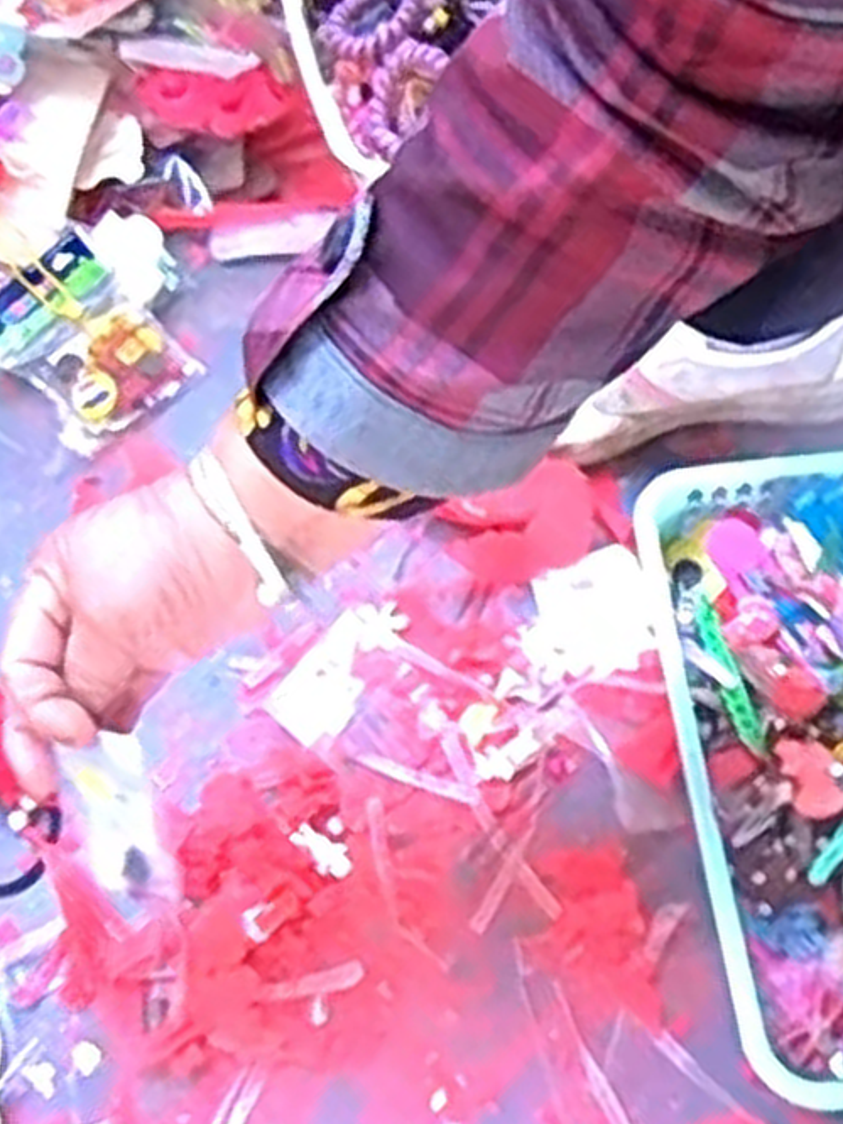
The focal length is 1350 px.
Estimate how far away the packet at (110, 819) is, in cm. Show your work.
Endpoints: (99, 733), (150, 906)
Physical span ≈ 6.3 cm
Span in the image = √((150 − 99)² + (906 − 733)²) = 180 px
Depth = focal length × physical span ÷ span in the image = 1350 × 6.3 ÷ 180 = 47.2 cm
